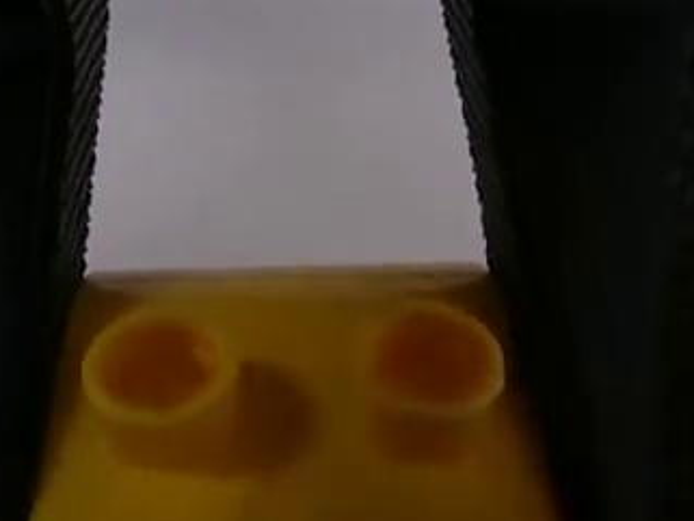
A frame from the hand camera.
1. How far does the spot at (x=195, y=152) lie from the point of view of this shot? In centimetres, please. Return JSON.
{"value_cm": 17.6}
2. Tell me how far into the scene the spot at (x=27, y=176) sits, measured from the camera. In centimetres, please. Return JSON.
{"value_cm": 6.5}
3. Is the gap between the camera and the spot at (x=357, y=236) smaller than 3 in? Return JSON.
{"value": false}
